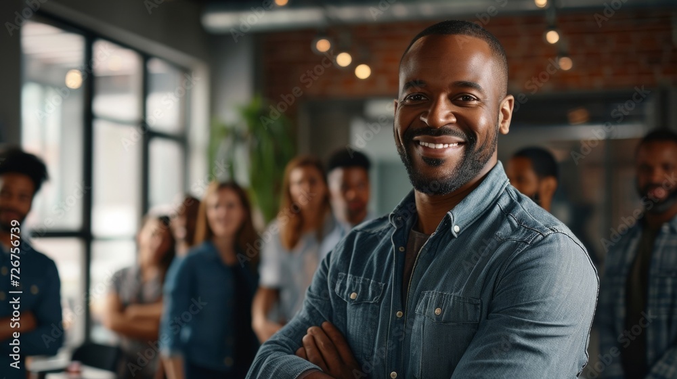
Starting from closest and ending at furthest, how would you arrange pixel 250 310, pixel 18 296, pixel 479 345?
pixel 479 345 < pixel 18 296 < pixel 250 310

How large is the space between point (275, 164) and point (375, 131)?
1.04 metres

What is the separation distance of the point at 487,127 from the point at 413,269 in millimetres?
328

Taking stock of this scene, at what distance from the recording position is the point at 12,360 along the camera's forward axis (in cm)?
221

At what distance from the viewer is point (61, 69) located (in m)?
4.51

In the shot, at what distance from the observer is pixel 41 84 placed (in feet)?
14.1

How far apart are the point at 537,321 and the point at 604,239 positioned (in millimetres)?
4644

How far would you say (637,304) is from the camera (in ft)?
9.26

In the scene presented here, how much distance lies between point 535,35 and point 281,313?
372 cm

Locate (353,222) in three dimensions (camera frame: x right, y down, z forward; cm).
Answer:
(7, 17, 334)

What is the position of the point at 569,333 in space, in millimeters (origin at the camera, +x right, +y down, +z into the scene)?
(415, 259, 1176)

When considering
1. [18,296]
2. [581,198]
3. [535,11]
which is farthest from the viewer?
[581,198]

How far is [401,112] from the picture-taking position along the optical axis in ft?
4.49

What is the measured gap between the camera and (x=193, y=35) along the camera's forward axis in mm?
5855

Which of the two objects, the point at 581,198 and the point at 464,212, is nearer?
the point at 464,212

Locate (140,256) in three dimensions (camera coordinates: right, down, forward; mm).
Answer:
(-1129, 380, 3719)

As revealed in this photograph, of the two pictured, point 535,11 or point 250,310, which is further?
point 535,11

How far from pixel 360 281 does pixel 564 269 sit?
0.47 meters

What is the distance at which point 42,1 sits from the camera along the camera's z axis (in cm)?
409

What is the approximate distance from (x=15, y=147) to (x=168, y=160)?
3244 mm

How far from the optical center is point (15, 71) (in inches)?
151

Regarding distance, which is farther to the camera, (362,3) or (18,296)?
(362,3)

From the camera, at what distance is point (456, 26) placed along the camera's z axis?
1342 millimetres
